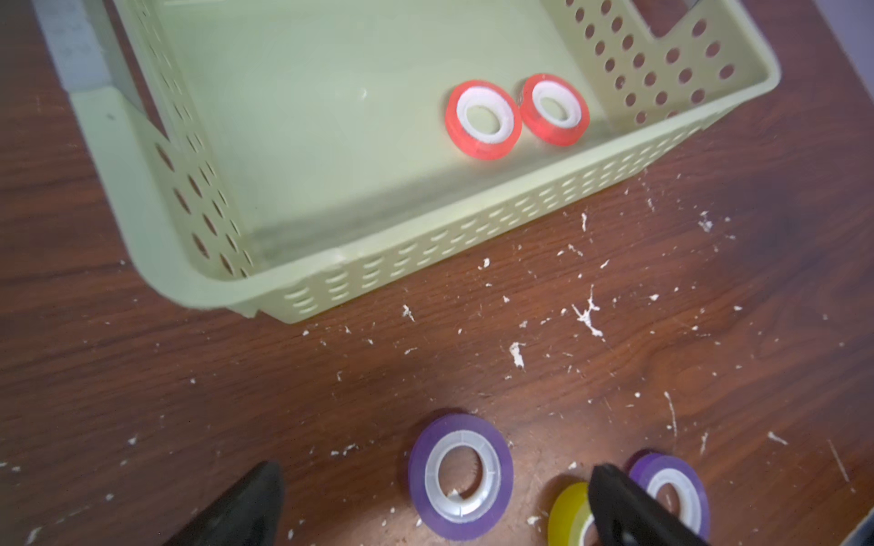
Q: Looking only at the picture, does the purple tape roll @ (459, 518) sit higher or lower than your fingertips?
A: The purple tape roll @ (459, 518) is lower in the picture.
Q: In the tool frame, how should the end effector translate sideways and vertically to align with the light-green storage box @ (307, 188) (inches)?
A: It's 2.9 in to the left and 2.4 in up.
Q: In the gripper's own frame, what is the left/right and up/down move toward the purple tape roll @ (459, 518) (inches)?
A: To center the purple tape roll @ (459, 518) on the tool axis, the gripper moves 0.4 in to the right and 2.8 in down.
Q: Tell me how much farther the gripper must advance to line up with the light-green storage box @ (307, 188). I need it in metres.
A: Something like 0.117 m.
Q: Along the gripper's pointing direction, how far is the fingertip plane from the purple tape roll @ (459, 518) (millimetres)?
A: Approximately 26 mm.
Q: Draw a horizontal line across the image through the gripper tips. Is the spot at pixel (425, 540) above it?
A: No.
